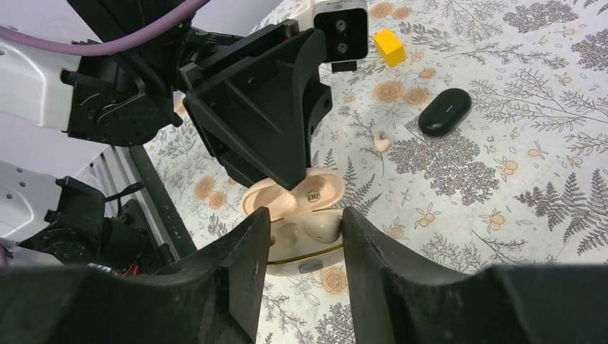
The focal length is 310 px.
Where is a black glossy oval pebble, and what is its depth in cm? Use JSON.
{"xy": [444, 114], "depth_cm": 34.2}
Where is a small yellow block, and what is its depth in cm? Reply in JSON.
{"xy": [389, 46], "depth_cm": 42.4}
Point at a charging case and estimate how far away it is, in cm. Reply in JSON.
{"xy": [305, 251], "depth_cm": 14.9}
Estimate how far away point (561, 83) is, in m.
0.33
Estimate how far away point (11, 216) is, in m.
0.31
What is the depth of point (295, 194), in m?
0.16
